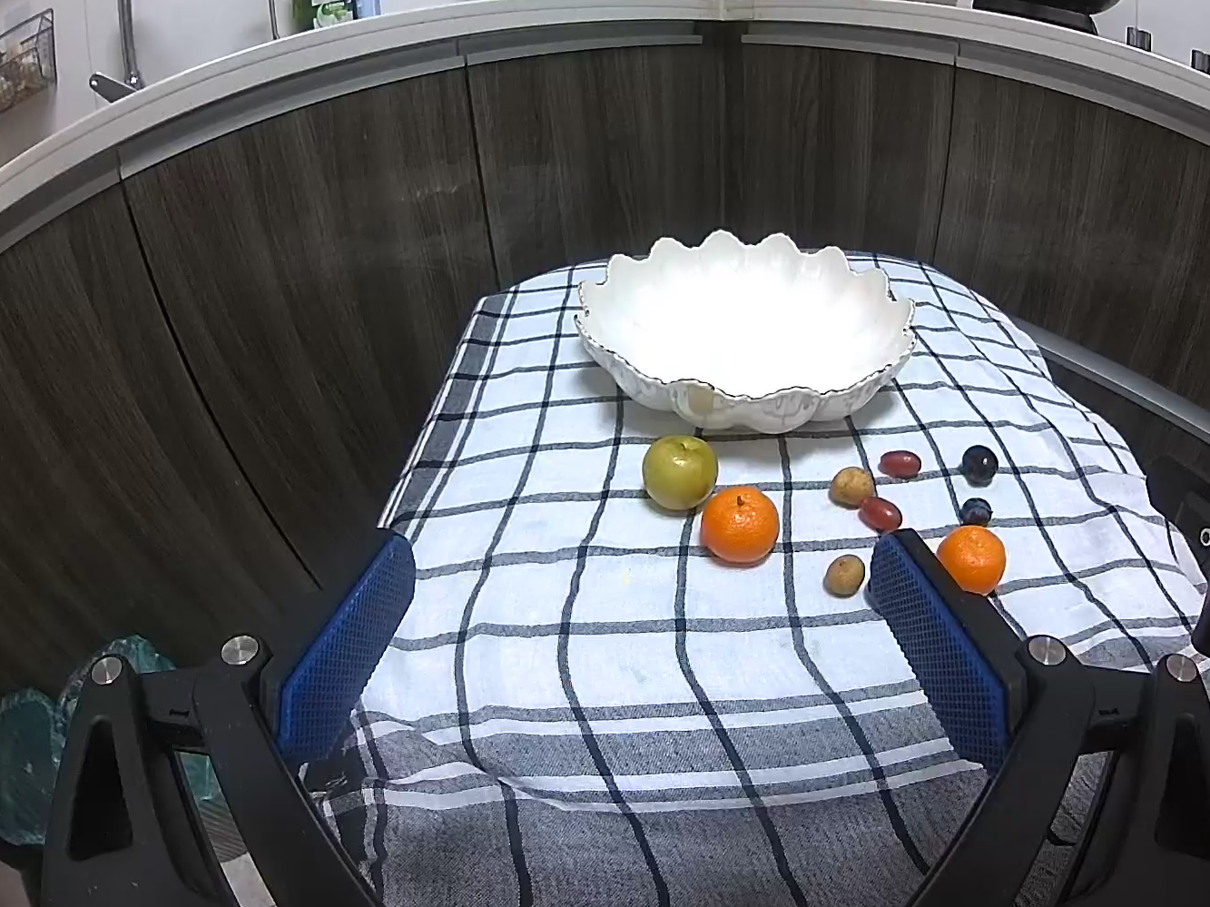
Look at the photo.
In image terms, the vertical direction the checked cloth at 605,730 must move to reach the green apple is up.
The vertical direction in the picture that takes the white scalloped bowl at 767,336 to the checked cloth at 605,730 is down.
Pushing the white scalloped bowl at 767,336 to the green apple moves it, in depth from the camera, closer
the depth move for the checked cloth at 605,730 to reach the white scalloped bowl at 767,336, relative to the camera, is farther
